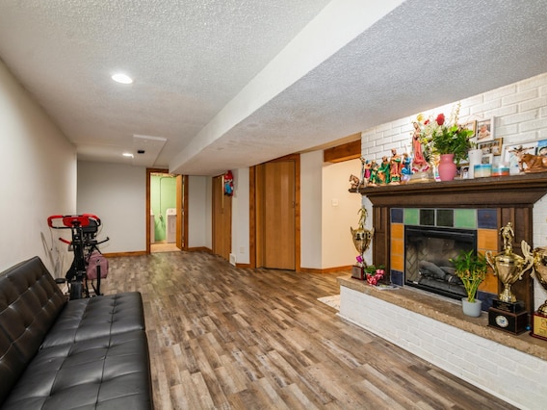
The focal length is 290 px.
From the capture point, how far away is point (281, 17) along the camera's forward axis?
153cm

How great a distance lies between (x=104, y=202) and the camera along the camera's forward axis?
6812 mm

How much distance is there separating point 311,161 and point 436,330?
141 inches

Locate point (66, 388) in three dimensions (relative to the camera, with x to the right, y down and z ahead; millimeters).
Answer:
(-913, 811, 1288)

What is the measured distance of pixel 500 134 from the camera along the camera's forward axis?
6.85 feet

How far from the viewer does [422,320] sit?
236 centimetres

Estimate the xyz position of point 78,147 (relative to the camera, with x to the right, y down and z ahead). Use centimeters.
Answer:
(-339, -100, 506)

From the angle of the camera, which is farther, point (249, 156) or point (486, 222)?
point (249, 156)

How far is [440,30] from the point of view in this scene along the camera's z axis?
125 centimetres

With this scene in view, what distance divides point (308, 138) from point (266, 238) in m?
2.88

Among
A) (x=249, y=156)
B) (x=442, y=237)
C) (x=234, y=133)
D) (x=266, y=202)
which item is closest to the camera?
(x=442, y=237)

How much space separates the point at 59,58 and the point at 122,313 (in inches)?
73.3

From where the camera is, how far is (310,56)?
1.61 meters

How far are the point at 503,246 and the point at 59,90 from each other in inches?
152

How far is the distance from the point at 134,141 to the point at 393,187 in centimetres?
381

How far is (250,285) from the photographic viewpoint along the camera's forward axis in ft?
14.6

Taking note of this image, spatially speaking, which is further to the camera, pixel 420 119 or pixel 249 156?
pixel 249 156

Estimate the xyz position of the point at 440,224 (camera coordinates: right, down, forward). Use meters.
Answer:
(1.48, 0.17, 2.52)

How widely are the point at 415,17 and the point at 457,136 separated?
4.62 ft

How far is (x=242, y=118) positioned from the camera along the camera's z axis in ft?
8.38

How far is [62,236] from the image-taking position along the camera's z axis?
4.12 m

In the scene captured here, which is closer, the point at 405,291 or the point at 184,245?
the point at 405,291

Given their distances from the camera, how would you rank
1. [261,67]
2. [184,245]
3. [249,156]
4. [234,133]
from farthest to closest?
[184,245], [249,156], [234,133], [261,67]
